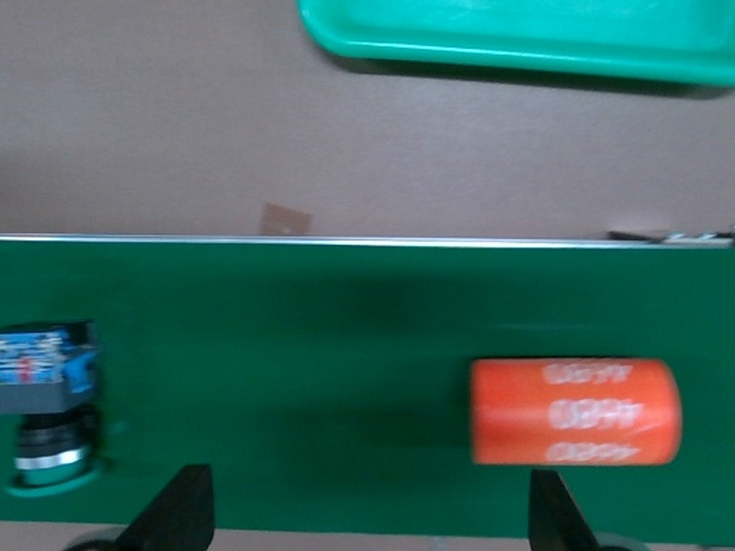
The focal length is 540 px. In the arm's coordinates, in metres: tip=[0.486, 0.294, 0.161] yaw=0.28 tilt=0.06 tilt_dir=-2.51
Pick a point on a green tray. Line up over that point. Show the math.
Green tray: pixel (692, 14)
Going straight down, the gripper lands at: (397, 384)
Offset right in the picture ≈ 0.159 m
Offset up in the picture ≈ 0.186 m
Picture right, in the arm's axes = (cos(yaw), sin(yaw)) = (cos(0.28), sin(0.28)) = (0.961, 0.276)
Picture up, in the arm's axes = (-sin(yaw), cos(yaw)) = (-0.276, 0.961)
Move = offset right * picture right + offset up * picture up = 0.159 * (0.961, 0.276) + 0.186 * (-0.276, 0.961) = (0.101, 0.223) m
Target = tip + move = (0.486, 0.294) + (0.101, 0.223) = (0.587, 0.517) m
Distance to move = sqrt(0.101^2 + 0.223^2) = 0.245 m
Lined up already (within 0.02 m)? 0.245 >= 0.02, so no
